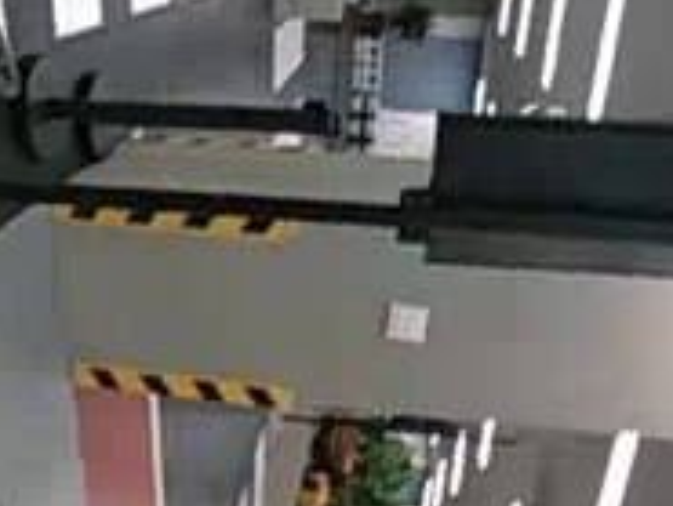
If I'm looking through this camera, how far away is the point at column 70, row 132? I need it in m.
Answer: 2.626 m.
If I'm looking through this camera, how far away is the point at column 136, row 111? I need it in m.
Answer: 2.401 m.
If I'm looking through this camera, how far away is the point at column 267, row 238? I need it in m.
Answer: 2.483 m.
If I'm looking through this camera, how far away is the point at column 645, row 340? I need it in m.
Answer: 2.494 m.
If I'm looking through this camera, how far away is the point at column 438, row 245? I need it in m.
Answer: 1.754 m.
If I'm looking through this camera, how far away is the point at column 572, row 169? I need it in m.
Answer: 1.649 m.
